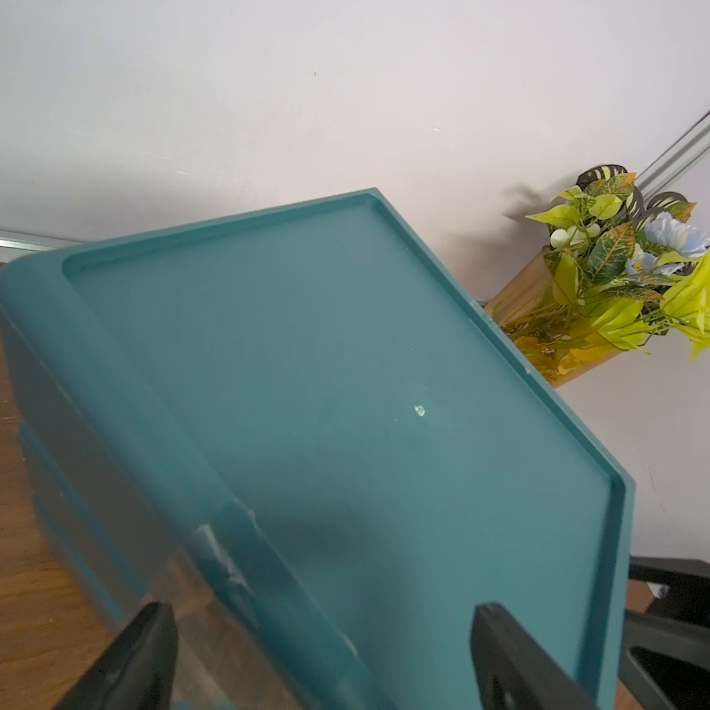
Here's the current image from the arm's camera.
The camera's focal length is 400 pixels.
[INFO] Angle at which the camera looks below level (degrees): 40
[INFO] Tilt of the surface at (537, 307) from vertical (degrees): 6
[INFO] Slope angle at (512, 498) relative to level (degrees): 2
